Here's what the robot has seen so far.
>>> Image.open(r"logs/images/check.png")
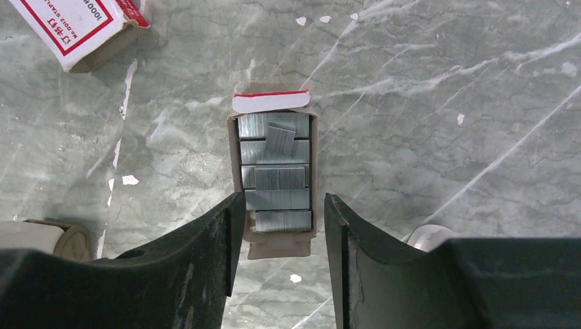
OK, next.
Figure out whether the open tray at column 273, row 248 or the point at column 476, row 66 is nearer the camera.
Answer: The point at column 476, row 66.
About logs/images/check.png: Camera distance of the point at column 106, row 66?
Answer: ~14.1 cm.
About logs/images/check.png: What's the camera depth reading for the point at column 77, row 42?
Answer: ~12.1 cm.
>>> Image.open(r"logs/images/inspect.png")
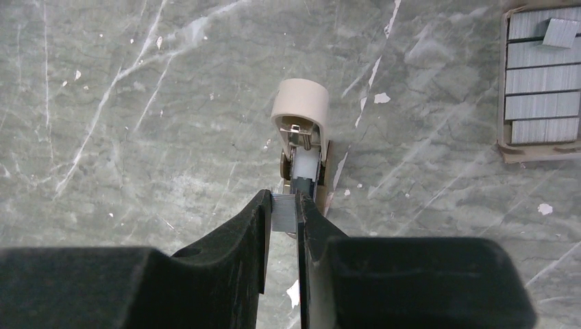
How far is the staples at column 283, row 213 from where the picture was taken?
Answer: ~15.4 cm.
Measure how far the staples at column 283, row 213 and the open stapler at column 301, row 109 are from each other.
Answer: ~6.4 cm.
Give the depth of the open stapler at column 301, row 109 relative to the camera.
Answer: ~11.1 cm.
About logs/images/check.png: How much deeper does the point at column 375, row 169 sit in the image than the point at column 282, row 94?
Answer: ~2.6 cm.
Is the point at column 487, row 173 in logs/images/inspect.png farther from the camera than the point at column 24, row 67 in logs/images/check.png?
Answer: Yes.
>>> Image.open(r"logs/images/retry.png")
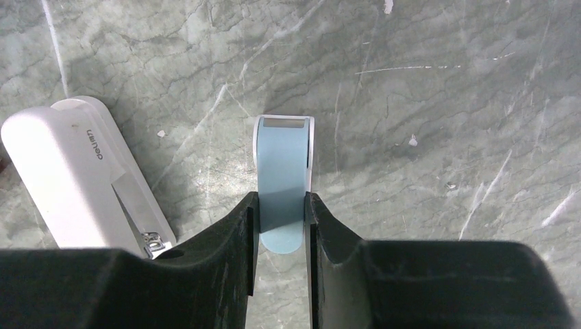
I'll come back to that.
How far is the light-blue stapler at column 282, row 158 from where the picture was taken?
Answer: ~13.4 cm.
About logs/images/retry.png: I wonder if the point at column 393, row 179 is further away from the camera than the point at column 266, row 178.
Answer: Yes.
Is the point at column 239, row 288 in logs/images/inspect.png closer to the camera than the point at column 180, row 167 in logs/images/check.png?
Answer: Yes.
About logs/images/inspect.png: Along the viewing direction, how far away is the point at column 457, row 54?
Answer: ~16.2 cm.
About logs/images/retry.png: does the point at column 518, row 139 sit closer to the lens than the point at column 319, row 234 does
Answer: No.
